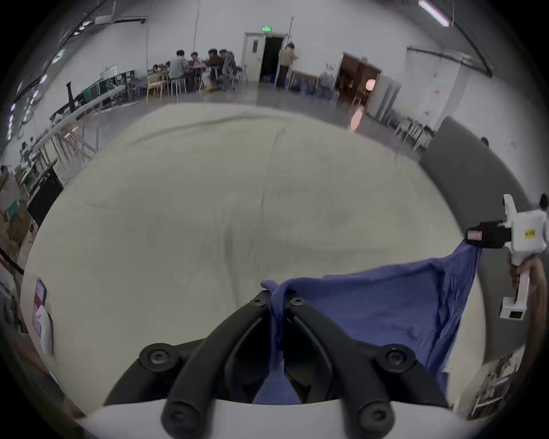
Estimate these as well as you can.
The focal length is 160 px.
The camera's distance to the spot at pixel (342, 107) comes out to 4360 millimeters.
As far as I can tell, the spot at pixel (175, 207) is 321 millimeters from the camera.
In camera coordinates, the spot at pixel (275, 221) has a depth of 346 millimeters.
